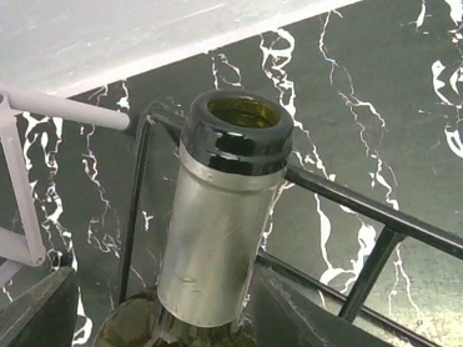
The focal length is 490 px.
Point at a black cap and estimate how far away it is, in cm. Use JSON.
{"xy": [237, 131], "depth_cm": 11.4}
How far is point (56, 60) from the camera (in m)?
0.41
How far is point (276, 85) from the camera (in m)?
0.38
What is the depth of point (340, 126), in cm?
35.5
